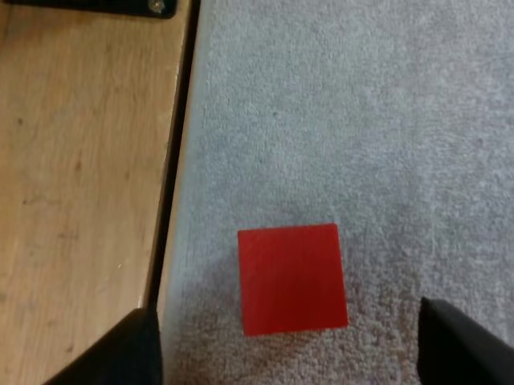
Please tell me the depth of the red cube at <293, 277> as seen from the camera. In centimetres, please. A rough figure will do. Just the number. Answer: 19
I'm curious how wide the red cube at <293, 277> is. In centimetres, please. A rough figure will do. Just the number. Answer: 4
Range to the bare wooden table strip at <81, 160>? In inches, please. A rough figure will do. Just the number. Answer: 9
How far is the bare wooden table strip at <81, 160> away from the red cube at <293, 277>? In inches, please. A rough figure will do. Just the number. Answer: 5
